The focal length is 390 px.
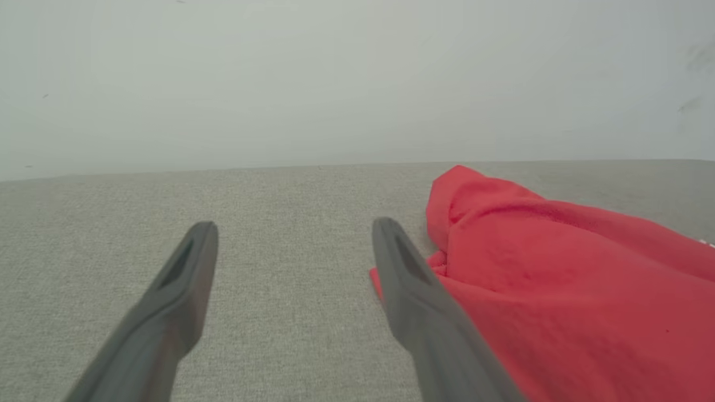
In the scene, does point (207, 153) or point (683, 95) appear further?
point (683, 95)

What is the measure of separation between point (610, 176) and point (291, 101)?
0.419 metres

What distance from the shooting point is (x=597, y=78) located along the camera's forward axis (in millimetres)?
671

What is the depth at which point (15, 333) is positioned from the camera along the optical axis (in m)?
0.224

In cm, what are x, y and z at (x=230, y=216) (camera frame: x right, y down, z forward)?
(-11.6, 1.4, 34.9)

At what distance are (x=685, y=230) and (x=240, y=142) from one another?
53.9cm

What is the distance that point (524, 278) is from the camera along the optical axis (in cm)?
24.4

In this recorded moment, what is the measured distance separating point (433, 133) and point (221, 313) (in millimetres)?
493

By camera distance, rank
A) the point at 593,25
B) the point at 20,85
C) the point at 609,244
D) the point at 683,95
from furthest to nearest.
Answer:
the point at 683,95 > the point at 593,25 > the point at 20,85 > the point at 609,244

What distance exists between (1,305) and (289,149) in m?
0.429

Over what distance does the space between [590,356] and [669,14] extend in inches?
26.98

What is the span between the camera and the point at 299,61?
1.810 ft

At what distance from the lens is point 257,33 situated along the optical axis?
0.521 m

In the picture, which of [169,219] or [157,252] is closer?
[157,252]

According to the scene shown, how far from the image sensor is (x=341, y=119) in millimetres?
608

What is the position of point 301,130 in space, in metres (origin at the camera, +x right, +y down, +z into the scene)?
(-0.088, -0.109, 0.604)

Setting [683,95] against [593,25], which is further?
[683,95]

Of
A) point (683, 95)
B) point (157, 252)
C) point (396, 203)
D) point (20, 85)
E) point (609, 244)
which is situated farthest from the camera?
point (683, 95)

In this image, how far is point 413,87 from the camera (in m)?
0.608

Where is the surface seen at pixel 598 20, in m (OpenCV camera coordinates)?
(0.361, -0.272, 0.621)

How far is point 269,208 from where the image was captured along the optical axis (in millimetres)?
365

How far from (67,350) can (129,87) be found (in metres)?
0.416

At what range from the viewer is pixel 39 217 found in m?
0.333
